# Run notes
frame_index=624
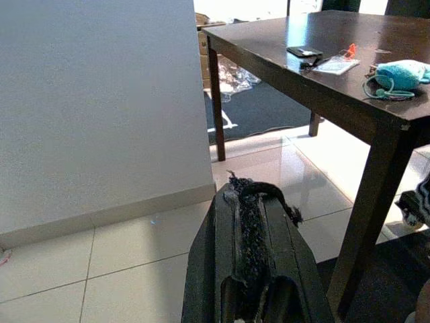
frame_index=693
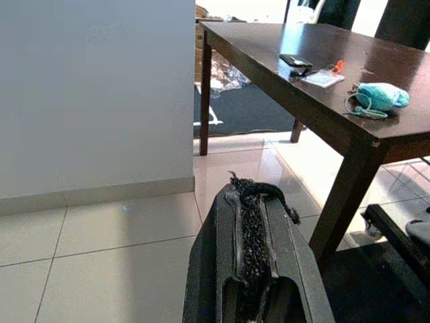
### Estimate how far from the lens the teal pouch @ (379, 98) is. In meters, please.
0.463 m

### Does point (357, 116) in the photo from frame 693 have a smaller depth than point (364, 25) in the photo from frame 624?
yes

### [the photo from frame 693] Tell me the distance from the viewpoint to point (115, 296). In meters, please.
0.819 m

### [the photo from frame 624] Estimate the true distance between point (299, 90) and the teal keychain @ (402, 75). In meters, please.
0.188 m

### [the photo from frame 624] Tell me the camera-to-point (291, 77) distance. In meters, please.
0.584 m

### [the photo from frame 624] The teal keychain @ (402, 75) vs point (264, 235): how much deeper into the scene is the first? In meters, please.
0.348 m

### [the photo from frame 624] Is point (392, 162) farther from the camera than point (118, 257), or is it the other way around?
point (118, 257)

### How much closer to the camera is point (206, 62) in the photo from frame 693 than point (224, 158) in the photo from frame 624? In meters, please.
0.202 m

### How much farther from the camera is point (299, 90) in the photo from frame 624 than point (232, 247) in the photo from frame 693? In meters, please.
0.499 m

